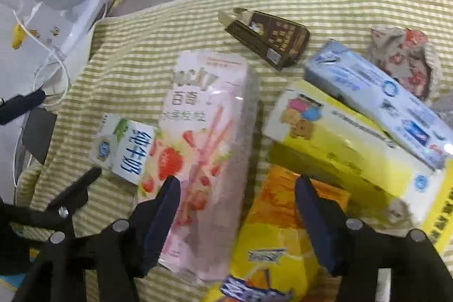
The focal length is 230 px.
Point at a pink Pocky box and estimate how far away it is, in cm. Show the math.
Location: (209, 118)
Edges: (146, 156), (248, 174)
Span in the image = sqrt((248 - 146)**2 + (174 - 156)**2) = 104 px
Actual span ~ 7.1 cm
Distance = focal length * actual span / span in the image = 230 * 7.1 / 104 = 15.7 cm
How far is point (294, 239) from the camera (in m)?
0.123
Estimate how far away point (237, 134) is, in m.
0.145
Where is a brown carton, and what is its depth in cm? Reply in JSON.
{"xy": [270, 35], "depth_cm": 20.5}
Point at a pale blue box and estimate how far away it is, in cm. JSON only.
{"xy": [382, 95], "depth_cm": 12.8}
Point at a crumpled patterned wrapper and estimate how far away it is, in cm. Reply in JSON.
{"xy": [405, 54], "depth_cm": 12.4}
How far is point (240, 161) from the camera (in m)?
0.146
